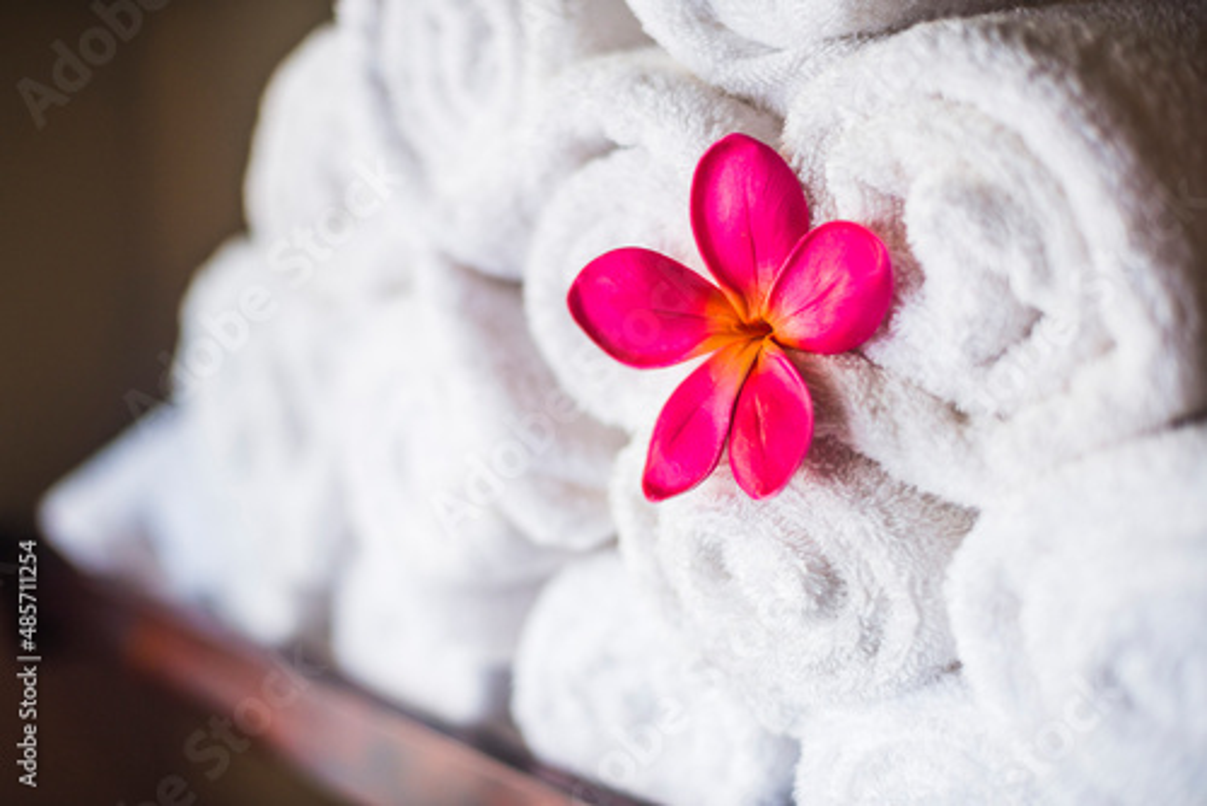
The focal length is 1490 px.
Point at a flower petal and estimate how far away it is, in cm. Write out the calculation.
Position in the image: (747, 218)
Edge pixels: (742, 136), (751, 317)
Size in the image = √((751 − 742)² + (317 − 136)²) = 181 px
Physical size ≈ 3.9 cm
Depth = focal length × physical size / size in the image = 1490 × 3.9 / 181 = 32.1 cm
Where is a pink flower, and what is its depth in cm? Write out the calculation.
Position in the image: (737, 319)
Edge pixels: (674, 493), (785, 165)
Size in the image = √((785 − 674)² + (493 − 165)²) = 346 px
Physical size ≈ 7.6 cm
Depth = focal length × physical size / size in the image = 1490 × 7.6 / 346 = 32.7 cm
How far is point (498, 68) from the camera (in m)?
0.395
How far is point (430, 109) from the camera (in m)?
0.414
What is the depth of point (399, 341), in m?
0.472
